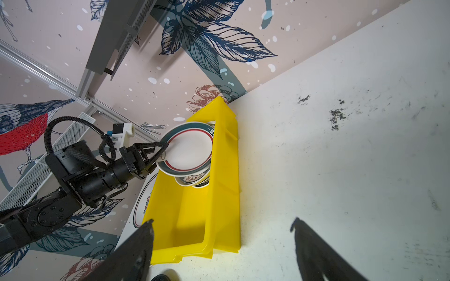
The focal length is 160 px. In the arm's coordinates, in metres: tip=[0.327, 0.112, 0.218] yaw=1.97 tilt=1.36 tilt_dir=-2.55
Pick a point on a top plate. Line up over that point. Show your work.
Top plate: at (185, 159)
Going straight down, the gripper lands at: (326, 274)
Gap right in the image ≈ -0.239 m
Gap up in the image ≈ 0.253 m
Image right, in the arm's axes = (cos(yaw), sin(yaw)) = (cos(1.97), sin(1.97)) = (-0.389, 0.921)
Image up, in the arm's axes = (-sin(yaw), cos(yaw)) = (-0.921, -0.389)
Move = gap right × image right + gap up × image up = -0.239 × (-0.389, 0.921) + 0.253 × (-0.921, -0.389) = (-0.140, -0.319) m
Goal = tip + move = (0.327, 0.112) + (-0.140, -0.319) = (0.187, -0.207) m
Length of the move = √((-0.140)² + (-0.319)²) = 0.348 m
Lined up to begin with (within 0.02 m)? 0.348 ≥ 0.02, so no
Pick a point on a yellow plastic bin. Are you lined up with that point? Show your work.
Yellow plastic bin: at (196, 216)
Going straight down, the gripper lands at: (326, 274)
Gap right in the image ≈ -0.258 m
Gap up in the image ≈ 0.136 m
Image right, in the arm's axes = (cos(yaw), sin(yaw)) = (cos(1.97), sin(1.97)) = (-0.389, 0.921)
Image up, in the arm's axes = (-sin(yaw), cos(yaw)) = (-0.921, -0.389)
Move = gap right × image right + gap up × image up = -0.258 × (-0.389, 0.921) + 0.136 × (-0.921, -0.389) = (-0.025, -0.291) m
Goal = tip + move = (0.327, 0.112) + (-0.025, -0.291) = (0.302, -0.179) m
Length of the move = √((-0.025)² + (-0.291)²) = 0.292 m
Lined up (within 0.02 m)? 0.292 ≥ 0.02, so no
